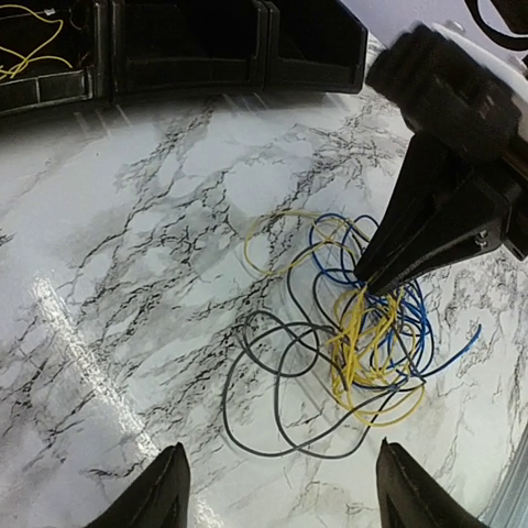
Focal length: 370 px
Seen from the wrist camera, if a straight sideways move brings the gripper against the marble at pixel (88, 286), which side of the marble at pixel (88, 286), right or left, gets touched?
right
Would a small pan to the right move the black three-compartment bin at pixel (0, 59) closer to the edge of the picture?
yes
